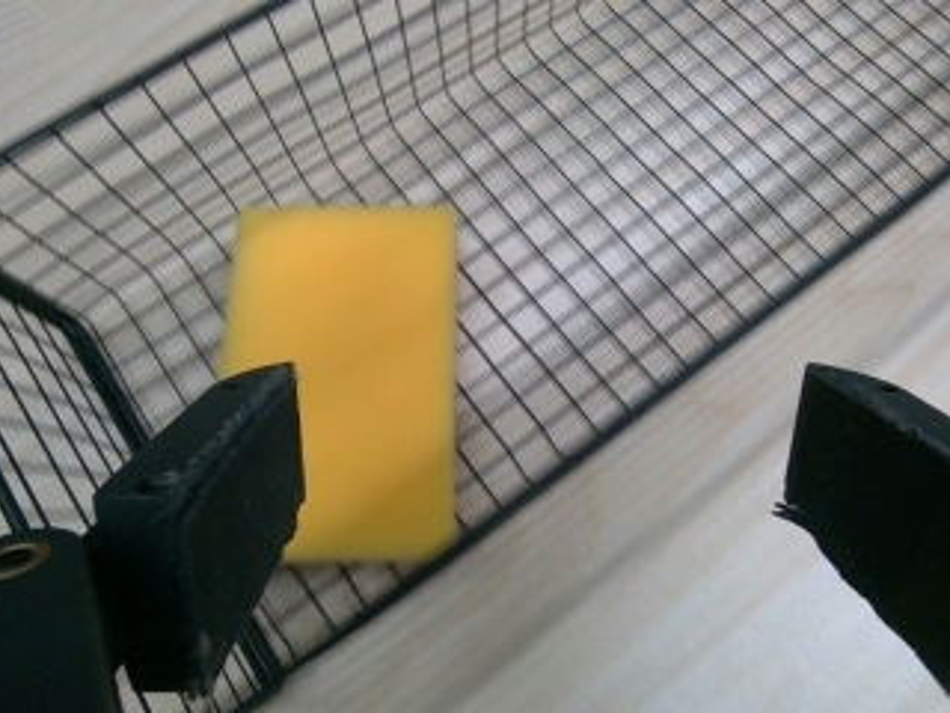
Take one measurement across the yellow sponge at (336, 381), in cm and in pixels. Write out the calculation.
Actual size: about 11.2 cm
Edges: (336, 206), (336, 562)
Size in the image = 562 - 206 = 356 px
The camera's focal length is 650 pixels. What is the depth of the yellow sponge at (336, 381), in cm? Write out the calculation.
Distance = focal length * actual size / size in the image = 650 * 11.2 / 356 = 20.4 cm
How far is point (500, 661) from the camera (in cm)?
19.3
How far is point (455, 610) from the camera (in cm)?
19.8
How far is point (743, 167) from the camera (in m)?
0.240
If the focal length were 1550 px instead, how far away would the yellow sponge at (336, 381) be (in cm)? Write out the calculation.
Distance = focal length * actual size / size in the image = 1550 * 11.2 / 356 = 48.8 cm
